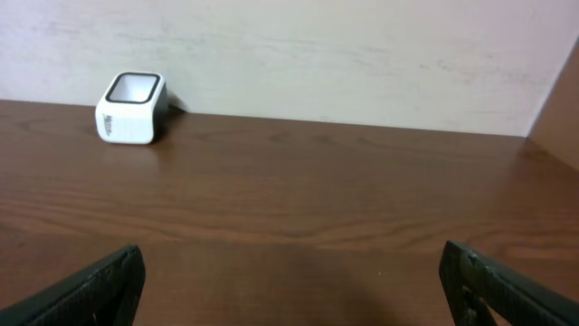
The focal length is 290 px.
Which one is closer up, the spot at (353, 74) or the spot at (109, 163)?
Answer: the spot at (109, 163)
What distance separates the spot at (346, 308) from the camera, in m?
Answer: 0.259 m
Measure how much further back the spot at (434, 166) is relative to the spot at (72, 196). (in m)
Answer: 0.129 m
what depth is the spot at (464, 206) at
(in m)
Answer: 0.398 m
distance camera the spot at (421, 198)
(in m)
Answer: 0.405 m
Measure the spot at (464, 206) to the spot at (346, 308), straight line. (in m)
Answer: 0.245 m
